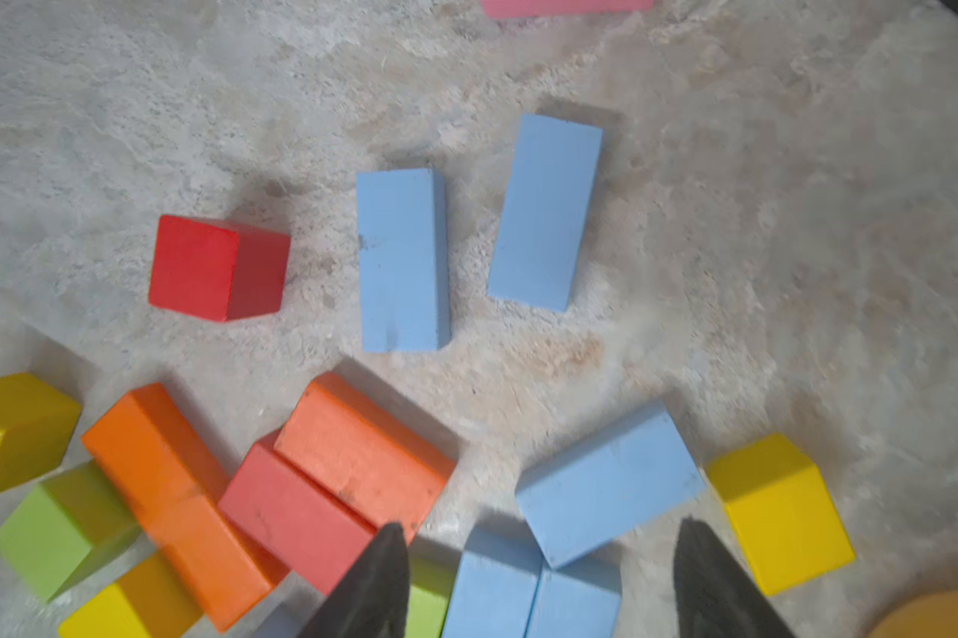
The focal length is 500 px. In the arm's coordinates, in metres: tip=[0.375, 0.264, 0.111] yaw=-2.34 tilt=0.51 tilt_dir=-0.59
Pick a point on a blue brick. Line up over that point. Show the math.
Blue brick: pixel (610, 481)
Going straight down, the gripper lands at: (571, 407)
Offset right in the image ≈ 0.014 m
Offset up in the image ≈ -0.020 m
Image right, in the arm's axes = (cos(yaw), sin(yaw)) = (cos(-2.34), sin(-2.34)) = (-0.696, -0.718)
Image up, in the arm's axes = (-sin(yaw), cos(yaw)) = (0.718, -0.696)
Move = offset right × image right + offset up × image up = 0.014 × (-0.696, -0.718) + (-0.020) × (0.718, -0.696) = (-0.024, 0.004) m
Goal = tip + move = (0.375, 0.264) + (-0.024, 0.004) = (0.351, 0.268) m
Distance to move = √((-0.024)² + 0.004²) = 0.024 m
Lined up before moving (within 0.02 m)? 0.024 ≥ 0.02, so no
